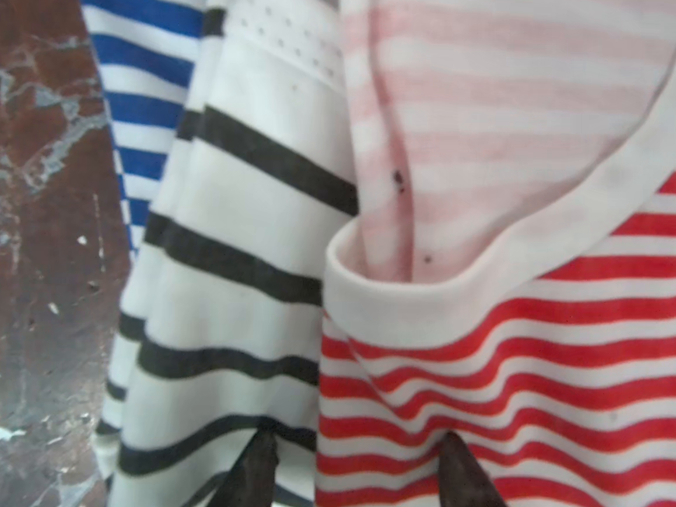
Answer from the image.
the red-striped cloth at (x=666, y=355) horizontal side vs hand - right
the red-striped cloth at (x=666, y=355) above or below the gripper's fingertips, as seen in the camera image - above
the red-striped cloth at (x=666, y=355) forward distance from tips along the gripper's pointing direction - 0.007 m
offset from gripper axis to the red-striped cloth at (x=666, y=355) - right 0.073 m, then up 0.022 m
